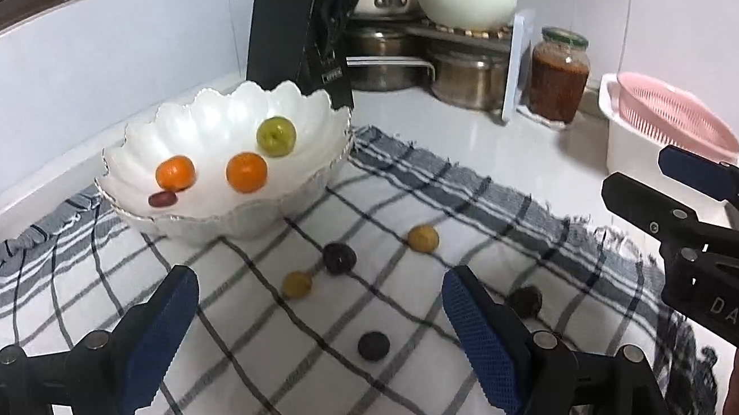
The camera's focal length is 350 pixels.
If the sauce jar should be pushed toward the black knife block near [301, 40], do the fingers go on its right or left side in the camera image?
Right.
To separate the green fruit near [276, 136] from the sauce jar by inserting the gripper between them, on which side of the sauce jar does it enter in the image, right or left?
Left.
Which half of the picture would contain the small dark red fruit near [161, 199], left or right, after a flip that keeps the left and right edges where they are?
Left.
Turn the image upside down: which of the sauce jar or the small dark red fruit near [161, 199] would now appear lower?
The sauce jar.
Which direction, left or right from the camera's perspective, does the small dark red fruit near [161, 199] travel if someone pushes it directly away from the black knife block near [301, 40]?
Left.
